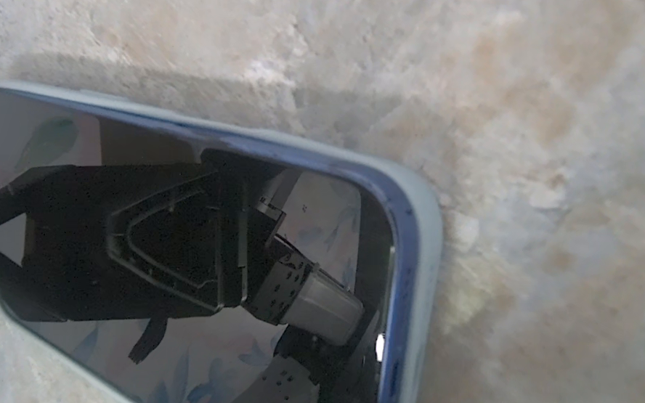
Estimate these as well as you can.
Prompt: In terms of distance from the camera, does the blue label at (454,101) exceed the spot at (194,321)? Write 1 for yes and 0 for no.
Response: There isn't a blue label in this view.

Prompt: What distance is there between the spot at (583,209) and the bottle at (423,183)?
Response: I don't see the bottle anywhere in the frame.

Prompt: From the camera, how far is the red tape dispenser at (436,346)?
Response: This photo doesn't show any red tape dispenser.

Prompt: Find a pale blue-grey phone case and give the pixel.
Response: (421,247)

